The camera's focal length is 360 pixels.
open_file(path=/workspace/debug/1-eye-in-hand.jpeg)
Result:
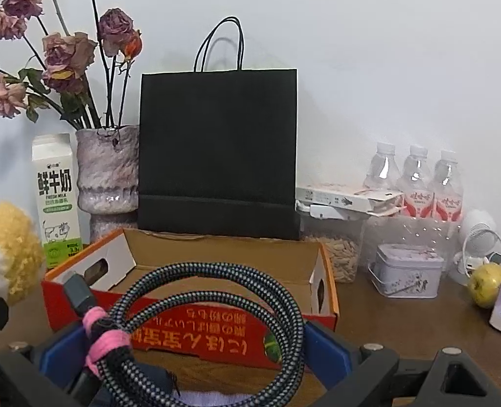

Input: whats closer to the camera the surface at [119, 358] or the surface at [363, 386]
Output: the surface at [363, 386]
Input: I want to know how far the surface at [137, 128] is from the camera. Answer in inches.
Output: 23.4 inches
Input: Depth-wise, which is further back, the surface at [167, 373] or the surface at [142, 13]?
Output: the surface at [142, 13]
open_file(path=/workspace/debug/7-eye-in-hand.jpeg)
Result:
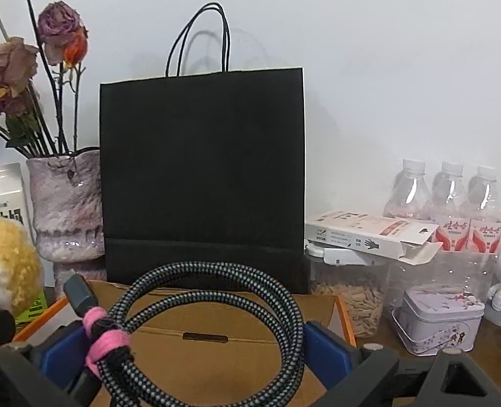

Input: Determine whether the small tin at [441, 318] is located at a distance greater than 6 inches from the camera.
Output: yes
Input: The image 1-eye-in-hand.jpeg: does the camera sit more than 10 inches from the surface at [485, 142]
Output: yes
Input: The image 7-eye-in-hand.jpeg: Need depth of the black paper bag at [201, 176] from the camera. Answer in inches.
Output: 16.5 inches
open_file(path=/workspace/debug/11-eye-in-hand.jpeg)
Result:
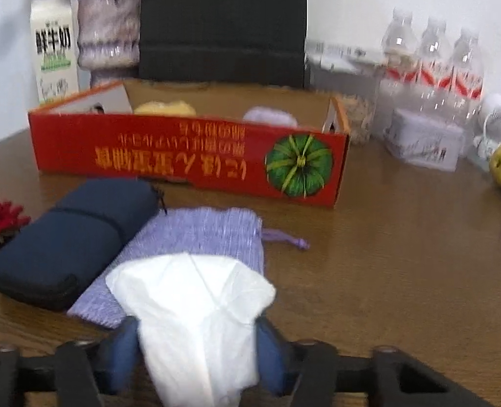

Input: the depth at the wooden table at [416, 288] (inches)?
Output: 9.3 inches
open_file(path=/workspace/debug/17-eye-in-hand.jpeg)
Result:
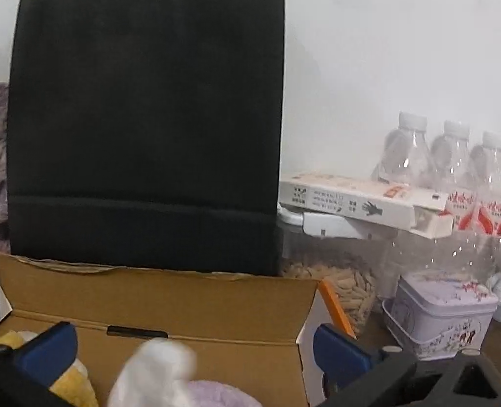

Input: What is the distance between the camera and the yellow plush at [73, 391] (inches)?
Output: 6.7 inches
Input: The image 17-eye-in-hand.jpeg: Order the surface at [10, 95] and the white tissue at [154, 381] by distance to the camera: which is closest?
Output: the white tissue at [154, 381]
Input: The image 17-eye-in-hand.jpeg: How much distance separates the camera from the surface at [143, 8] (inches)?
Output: 10.5 inches
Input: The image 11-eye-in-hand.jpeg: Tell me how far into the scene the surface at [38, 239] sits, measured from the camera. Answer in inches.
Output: 8.0 inches
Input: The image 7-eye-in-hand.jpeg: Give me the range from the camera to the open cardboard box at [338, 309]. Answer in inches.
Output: 15.6 inches
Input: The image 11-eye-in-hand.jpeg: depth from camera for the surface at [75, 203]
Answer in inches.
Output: 9.6 inches
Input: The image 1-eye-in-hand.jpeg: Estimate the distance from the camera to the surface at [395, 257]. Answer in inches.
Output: 20.6 inches
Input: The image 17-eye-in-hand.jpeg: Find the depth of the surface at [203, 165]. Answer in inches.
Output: 11.5 inches
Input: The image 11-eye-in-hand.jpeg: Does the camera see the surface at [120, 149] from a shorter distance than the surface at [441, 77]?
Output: yes
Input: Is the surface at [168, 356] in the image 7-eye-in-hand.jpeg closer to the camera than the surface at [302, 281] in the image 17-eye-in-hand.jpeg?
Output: no
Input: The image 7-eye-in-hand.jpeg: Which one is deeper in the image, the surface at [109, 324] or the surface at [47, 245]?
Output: the surface at [47, 245]
